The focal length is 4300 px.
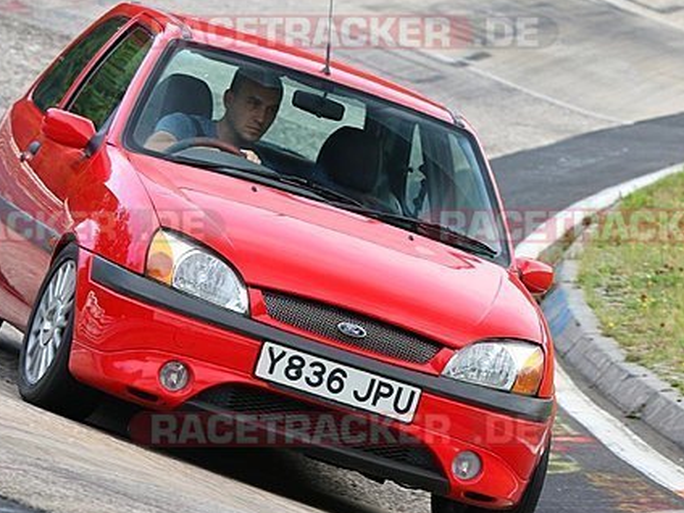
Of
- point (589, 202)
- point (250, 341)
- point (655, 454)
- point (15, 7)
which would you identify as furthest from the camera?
point (15, 7)

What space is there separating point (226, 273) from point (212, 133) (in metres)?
2.52

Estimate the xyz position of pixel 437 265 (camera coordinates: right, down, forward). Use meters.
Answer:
(0.36, 0.03, 16.14)

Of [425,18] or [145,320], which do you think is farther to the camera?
[425,18]

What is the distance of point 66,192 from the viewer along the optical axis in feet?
56.0

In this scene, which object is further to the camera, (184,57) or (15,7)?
(15,7)

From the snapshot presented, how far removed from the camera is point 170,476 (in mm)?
14349

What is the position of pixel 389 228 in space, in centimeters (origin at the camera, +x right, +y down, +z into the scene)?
(19, -11, 1677)

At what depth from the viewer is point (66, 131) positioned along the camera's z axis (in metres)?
17.1

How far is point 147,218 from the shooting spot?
15.4 m

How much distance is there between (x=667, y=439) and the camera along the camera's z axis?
2145 cm

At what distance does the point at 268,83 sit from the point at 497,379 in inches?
115

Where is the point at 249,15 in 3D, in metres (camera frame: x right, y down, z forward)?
(-0.96, -2.50, 44.47)

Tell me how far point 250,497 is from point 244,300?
723 mm

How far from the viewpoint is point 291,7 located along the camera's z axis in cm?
4579

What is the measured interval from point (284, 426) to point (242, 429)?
17 cm

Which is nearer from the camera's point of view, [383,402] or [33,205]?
[383,402]

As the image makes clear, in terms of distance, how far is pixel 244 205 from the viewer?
15.8m

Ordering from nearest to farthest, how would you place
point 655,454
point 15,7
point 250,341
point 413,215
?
1. point 250,341
2. point 413,215
3. point 655,454
4. point 15,7

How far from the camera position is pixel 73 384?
614 inches

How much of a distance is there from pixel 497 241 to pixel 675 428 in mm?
4083

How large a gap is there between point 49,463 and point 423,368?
80.3 inches

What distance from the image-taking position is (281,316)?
14.8 m
